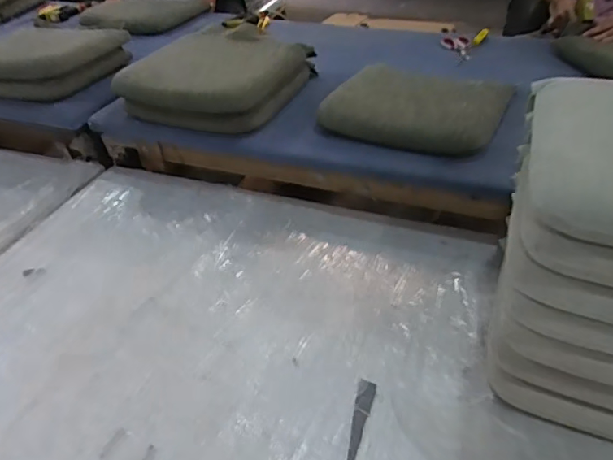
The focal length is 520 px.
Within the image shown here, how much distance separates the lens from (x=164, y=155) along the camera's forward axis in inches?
60.82

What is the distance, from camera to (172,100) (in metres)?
1.344

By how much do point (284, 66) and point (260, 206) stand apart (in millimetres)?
410

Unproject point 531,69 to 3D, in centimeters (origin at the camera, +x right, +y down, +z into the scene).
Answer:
(66.5, -47.5, 155.0)

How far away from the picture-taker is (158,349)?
3.362ft

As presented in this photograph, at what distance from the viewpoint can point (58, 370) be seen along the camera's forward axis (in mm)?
989

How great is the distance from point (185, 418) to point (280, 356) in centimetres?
20.3

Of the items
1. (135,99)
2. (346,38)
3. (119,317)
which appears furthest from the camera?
(346,38)

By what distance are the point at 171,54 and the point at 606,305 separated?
48.20 inches

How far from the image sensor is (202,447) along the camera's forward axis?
859mm

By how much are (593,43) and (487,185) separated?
0.759 meters

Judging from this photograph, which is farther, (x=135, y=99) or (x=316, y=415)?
(x=135, y=99)

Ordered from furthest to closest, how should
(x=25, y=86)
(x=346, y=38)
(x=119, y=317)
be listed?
(x=346, y=38), (x=25, y=86), (x=119, y=317)

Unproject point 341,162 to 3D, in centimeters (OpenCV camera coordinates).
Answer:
(9.0, -17.8, 137.1)

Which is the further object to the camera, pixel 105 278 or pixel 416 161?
pixel 416 161

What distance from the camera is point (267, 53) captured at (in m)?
1.498

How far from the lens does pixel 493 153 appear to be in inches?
47.95

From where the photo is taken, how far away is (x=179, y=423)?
0.896 m

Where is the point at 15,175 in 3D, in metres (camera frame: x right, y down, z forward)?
(-0.872, -0.164, 1.568)

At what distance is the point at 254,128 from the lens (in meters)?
1.415

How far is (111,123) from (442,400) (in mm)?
1211

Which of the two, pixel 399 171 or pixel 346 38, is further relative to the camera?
pixel 346 38

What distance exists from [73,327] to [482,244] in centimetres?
91.9
